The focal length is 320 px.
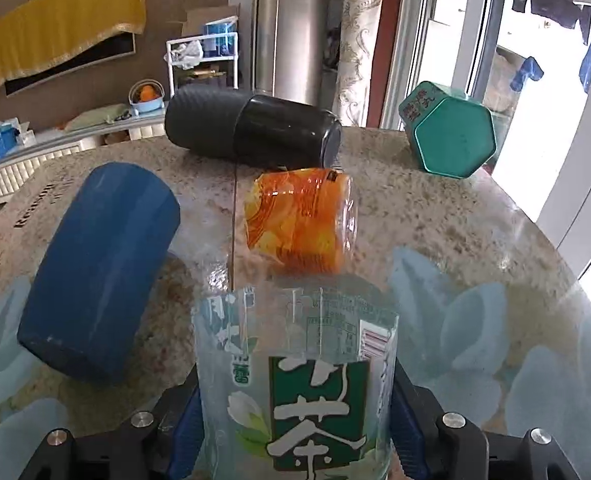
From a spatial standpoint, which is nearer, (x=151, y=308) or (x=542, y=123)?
(x=151, y=308)

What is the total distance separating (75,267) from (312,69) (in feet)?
5.055

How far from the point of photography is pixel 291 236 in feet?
0.574

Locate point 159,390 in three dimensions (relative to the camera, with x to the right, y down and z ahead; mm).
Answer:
(-73, 78, 141)

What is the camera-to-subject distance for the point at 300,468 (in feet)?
0.206

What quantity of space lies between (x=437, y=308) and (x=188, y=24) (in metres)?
1.671

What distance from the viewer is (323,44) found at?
1364 millimetres

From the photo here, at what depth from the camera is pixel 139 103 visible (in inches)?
58.06

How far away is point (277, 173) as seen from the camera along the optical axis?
19.8 cm

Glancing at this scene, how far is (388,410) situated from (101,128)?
1903 millimetres

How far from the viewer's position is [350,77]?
4.221 feet

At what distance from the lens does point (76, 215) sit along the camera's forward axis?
146 millimetres

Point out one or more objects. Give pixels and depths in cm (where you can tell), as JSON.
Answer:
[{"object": "black cylinder", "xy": [253, 129], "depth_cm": 27.7}, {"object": "orange-labelled clear cup", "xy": [295, 222]}, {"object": "clear plastic cup", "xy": [295, 398]}, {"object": "green hexagonal tin", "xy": [449, 129], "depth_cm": 30.6}, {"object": "blue cup", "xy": [100, 270], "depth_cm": 13.3}]

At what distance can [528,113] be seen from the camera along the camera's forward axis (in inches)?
52.62

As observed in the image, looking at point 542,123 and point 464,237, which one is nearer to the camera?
point 464,237

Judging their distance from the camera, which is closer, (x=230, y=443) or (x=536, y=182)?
(x=230, y=443)

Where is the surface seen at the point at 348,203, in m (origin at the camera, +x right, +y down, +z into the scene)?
(0.029, -0.021, 0.171)

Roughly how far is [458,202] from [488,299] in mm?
134
